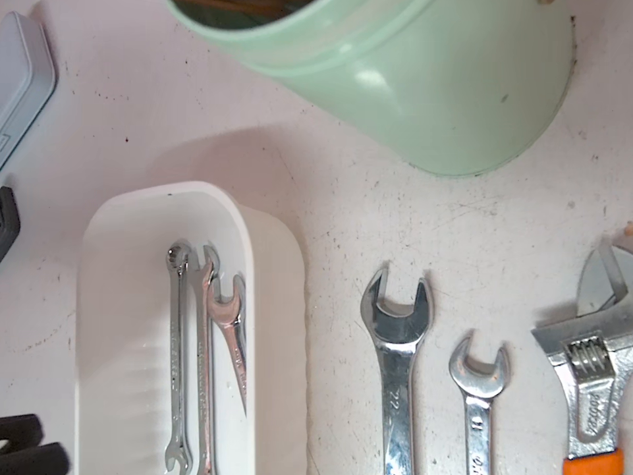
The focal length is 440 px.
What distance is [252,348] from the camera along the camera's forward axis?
0.755ft

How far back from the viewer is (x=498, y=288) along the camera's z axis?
22.1cm

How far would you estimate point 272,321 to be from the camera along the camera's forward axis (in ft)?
0.810

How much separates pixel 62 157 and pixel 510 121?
0.447 meters

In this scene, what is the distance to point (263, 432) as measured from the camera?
232 millimetres

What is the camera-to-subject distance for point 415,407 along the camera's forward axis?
0.789 feet

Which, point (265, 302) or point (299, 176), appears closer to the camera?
point (265, 302)

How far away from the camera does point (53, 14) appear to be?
51.1 centimetres

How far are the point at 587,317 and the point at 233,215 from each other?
182 millimetres

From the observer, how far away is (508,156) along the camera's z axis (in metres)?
0.215

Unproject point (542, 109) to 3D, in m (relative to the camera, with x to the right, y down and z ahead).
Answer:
(0.102, -0.053, 0.194)

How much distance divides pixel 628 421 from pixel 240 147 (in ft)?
0.930

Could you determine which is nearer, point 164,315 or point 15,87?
point 164,315

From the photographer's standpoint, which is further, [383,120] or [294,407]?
[294,407]

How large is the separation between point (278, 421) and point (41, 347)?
0.346 meters

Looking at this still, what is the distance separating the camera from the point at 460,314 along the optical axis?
23.1 cm

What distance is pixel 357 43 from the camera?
4.52 inches

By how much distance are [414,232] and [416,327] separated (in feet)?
0.166

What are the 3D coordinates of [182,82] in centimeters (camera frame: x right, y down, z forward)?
(-10.7, -11.5, 37.9)

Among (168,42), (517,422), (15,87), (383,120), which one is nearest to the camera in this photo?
(383,120)

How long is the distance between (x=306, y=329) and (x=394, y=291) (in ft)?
0.211

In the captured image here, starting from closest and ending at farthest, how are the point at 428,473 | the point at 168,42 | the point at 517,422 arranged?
the point at 517,422 → the point at 428,473 → the point at 168,42

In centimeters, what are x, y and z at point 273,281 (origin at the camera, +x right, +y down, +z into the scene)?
(-2.3, 2.4, 25.3)
